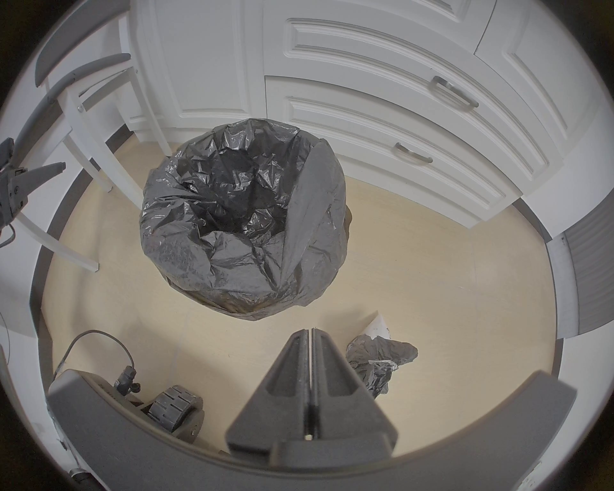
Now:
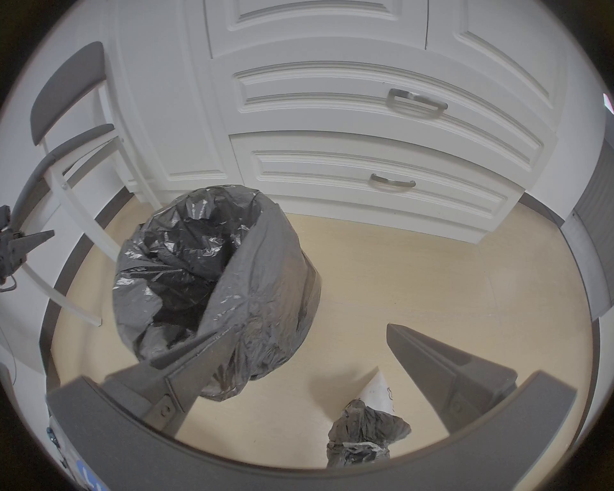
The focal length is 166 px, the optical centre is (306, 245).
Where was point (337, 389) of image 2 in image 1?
[344, 327]
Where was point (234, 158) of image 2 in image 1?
[264, 100]
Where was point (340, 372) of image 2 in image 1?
[347, 312]
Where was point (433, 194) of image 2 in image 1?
[444, 173]
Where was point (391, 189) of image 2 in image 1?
[410, 160]
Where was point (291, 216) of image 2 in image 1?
hidden
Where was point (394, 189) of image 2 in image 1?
[412, 160]
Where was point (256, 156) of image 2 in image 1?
[289, 102]
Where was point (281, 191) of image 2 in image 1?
hidden
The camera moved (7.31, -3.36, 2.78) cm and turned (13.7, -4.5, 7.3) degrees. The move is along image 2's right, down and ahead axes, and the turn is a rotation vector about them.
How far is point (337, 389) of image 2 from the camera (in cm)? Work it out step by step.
In image 1: (344, 327)
Lens distortion: too large to triangulate
Depth ≈ 24.5 cm
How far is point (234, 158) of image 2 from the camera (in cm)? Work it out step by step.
In image 1: (264, 100)
Lens distortion: too large to triangulate
Depth ≈ 39.0 cm
